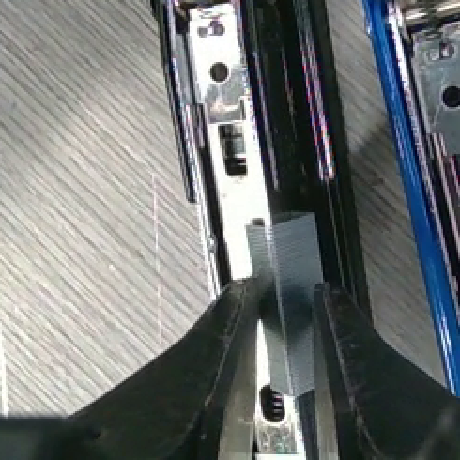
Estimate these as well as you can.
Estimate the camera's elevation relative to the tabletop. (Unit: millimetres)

161 millimetres.

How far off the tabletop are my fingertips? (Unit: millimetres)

29 millimetres.

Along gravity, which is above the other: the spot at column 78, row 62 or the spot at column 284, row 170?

The spot at column 284, row 170.

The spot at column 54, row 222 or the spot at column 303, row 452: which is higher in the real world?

The spot at column 303, row 452.

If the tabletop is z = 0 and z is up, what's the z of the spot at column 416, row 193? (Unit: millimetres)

26 millimetres.

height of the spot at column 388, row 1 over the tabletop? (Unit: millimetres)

25 millimetres.

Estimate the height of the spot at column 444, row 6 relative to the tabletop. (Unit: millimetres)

25 millimetres.

